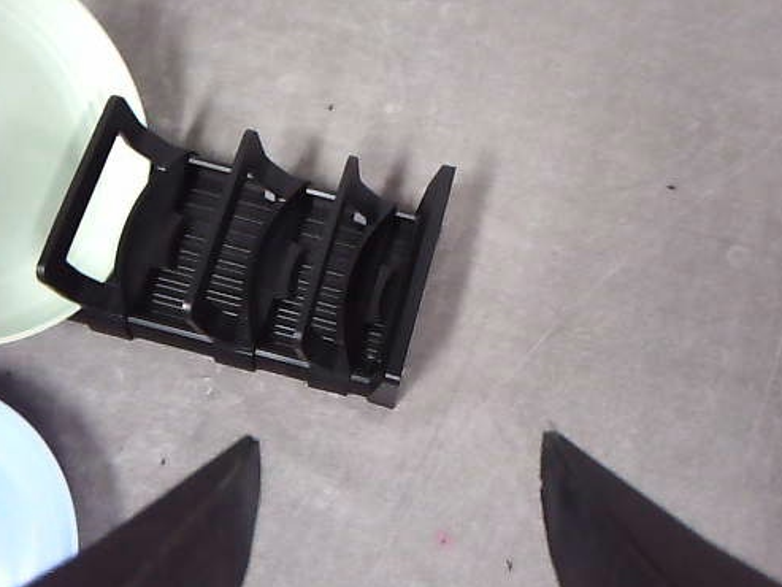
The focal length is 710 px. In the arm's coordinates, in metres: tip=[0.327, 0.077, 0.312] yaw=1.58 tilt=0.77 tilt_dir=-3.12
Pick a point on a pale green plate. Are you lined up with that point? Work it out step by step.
Pale green plate: pixel (0, 70)
Spot straight below the gripper: (403, 544)
Offset right in the picture ≈ -0.215 m
Offset up in the picture ≈ 0.231 m
Picture right, in the arm's axes = (cos(yaw), sin(yaw)) = (cos(1.58), sin(1.58)) = (-0.009, 1.000)
Picture up, in the arm's axes = (-sin(yaw), cos(yaw)) = (-1.000, -0.009)
Move = offset right × picture right + offset up × picture up = -0.215 × (-0.009, 1.000) + 0.231 × (-1.000, -0.009) = (-0.229, -0.217) m
Goal = tip + move = (0.327, 0.077) + (-0.229, -0.217) = (0.098, -0.140) m
Length of the move = √((-0.229)² + (-0.217)²) = 0.315 m
Lined up (within 0.02 m)? 0.315 ≥ 0.02, so no
